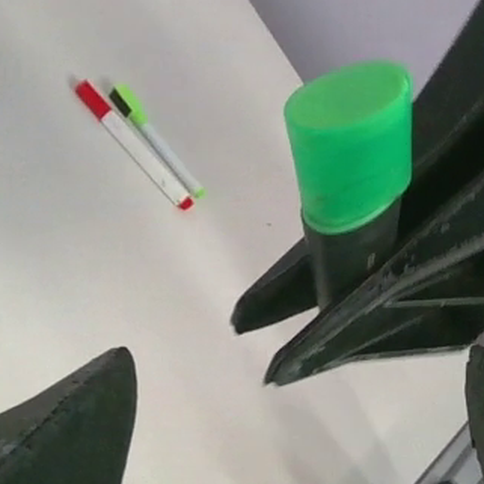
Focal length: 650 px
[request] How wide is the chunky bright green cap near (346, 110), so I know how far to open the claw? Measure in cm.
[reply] 2.5cm.
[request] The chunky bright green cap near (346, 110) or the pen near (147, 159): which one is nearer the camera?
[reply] The chunky bright green cap.
